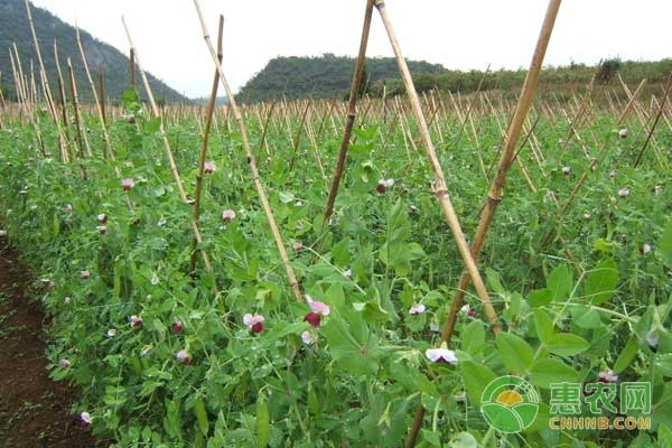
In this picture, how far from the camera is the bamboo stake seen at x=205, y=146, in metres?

2.771

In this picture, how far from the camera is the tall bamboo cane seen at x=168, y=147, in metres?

3.160

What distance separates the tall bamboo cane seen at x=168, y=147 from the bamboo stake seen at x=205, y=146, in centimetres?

47.6

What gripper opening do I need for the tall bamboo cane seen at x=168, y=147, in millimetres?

22

